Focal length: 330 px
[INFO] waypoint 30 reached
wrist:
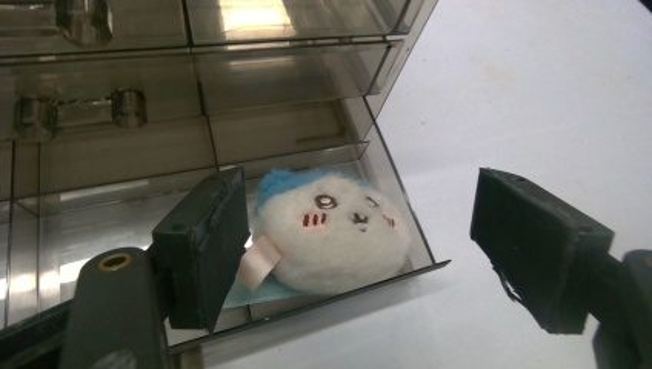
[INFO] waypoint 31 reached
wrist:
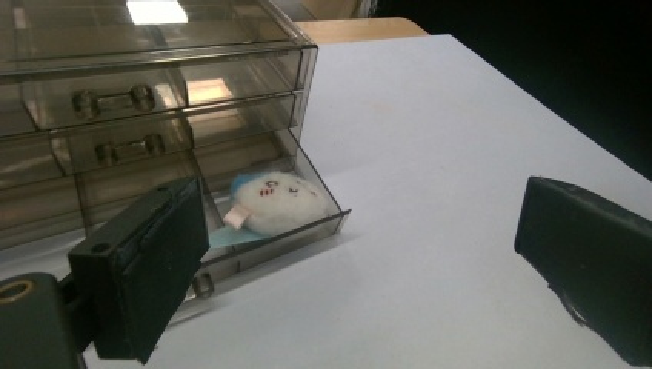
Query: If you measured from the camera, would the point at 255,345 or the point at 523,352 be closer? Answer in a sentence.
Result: It looks like the point at 255,345 is nearer.
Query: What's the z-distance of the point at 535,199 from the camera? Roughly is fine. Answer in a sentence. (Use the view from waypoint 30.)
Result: I'd say 7 centimeters.
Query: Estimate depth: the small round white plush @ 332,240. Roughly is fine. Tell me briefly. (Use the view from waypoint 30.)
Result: Roughly 12 centimeters from the viewpoint.
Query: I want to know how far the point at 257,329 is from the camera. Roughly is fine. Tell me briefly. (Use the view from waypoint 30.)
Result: Maybe 13 centimeters.
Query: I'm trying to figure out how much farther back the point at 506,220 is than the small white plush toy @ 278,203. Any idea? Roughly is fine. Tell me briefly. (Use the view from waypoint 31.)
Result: Something like 9 centimeters.
